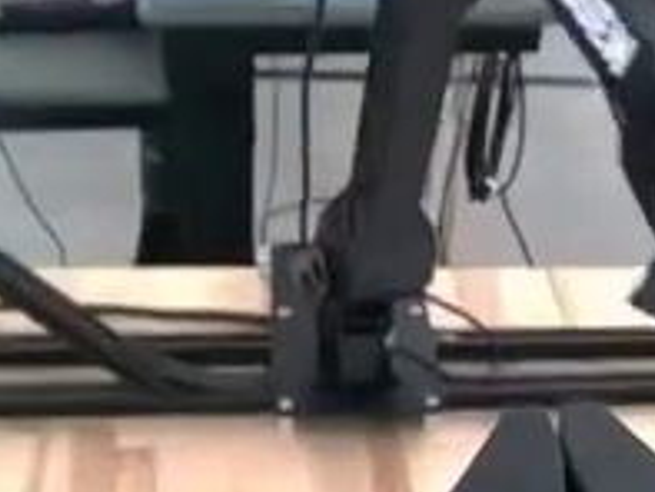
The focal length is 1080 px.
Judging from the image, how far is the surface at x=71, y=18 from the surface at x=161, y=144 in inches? 7.7 inches
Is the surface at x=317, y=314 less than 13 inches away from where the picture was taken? No
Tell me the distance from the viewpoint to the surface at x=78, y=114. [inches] 45.7 inches
